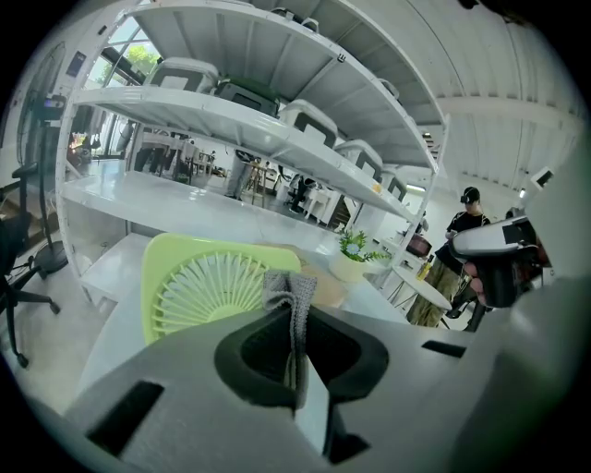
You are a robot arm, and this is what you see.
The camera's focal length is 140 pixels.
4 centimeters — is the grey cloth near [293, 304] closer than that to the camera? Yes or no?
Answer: No.
